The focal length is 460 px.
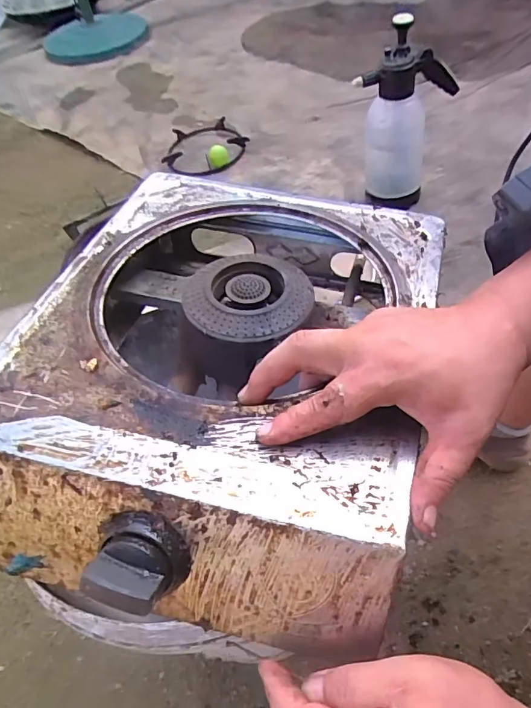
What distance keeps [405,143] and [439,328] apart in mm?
928

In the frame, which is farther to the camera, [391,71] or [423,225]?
[391,71]

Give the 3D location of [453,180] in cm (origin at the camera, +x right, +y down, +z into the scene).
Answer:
(45.0, -39.6, 112.6)

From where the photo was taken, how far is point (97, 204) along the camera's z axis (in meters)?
1.307

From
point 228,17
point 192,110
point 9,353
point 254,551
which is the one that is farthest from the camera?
point 228,17

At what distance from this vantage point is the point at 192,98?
1634 mm

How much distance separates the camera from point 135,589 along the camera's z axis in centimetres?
23.7

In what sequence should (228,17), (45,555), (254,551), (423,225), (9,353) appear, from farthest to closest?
(228,17) → (423,225) → (9,353) → (45,555) → (254,551)

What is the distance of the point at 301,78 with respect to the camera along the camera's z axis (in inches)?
59.82

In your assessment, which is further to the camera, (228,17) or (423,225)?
(228,17)

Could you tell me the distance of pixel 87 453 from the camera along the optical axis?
0.276m

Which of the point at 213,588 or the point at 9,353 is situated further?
the point at 9,353

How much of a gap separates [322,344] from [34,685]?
639 millimetres

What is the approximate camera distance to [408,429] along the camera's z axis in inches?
10.88

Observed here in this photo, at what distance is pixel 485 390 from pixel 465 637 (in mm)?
475

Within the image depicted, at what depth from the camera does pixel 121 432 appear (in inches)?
11.24

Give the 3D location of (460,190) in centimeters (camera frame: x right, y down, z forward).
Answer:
(45.8, -36.5, 109.9)

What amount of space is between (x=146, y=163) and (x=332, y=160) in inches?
21.20

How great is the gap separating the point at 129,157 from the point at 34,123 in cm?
45.5

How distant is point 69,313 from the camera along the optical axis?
0.362 metres

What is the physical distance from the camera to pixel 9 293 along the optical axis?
1182mm

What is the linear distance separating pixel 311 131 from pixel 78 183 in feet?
2.208

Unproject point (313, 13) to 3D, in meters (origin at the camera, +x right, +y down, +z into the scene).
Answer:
(0.184, -1.152, 1.789)
